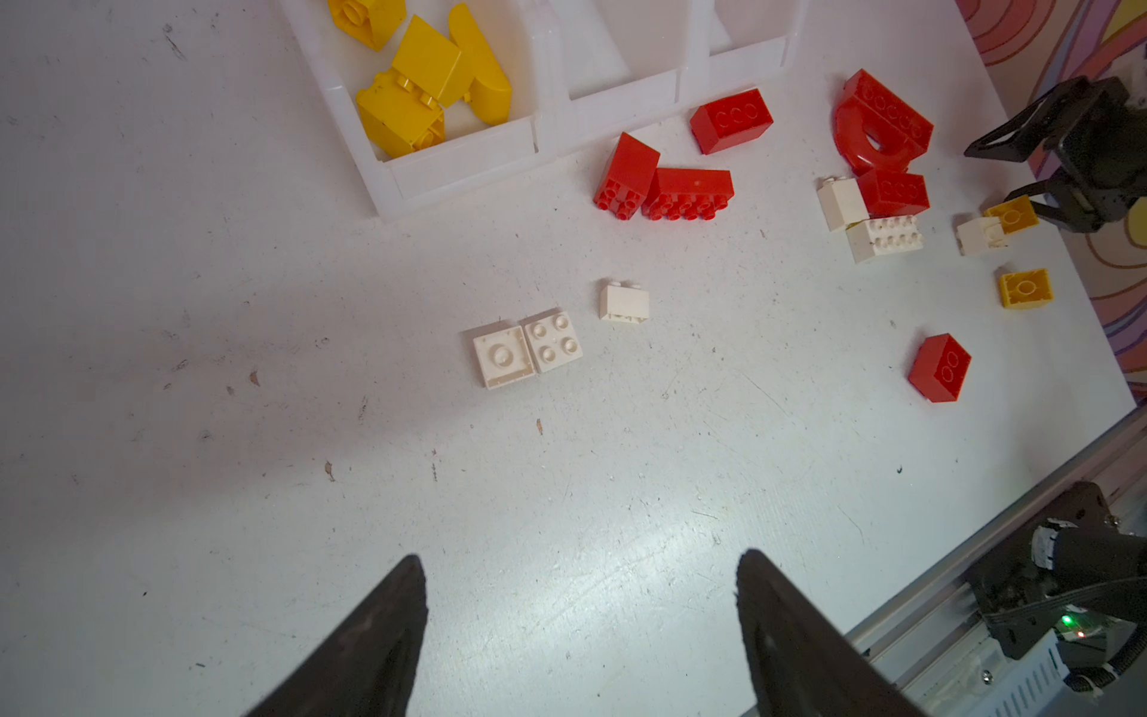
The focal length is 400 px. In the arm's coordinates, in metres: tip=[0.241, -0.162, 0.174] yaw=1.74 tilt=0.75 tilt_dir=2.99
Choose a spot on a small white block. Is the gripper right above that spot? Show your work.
Small white block: pixel (503, 352)
Going straight down, the gripper lands at: (497, 503)
Error right in the image: about 0.000 m
Error up in the image: about 0.087 m
Image right, in the arm's axes = (cos(yaw), sin(yaw)) = (cos(1.74), sin(1.74)) = (-0.168, 0.986)
Image up, in the arm's axes = (-sin(yaw), cos(yaw)) = (-0.986, -0.168)
Move = error right * image right + error up * image up = 0.000 * (-0.168, 0.986) + 0.087 * (-0.986, -0.168) = (-0.086, -0.015) m
Target = tip + move = (0.241, -0.162) + (-0.086, -0.015) = (0.155, -0.177) m
Distance to move = sqrt((-0.086)^2 + (-0.015)^2) = 0.087 m
Lined up (within 0.02 m)? 0.087 >= 0.02, so no
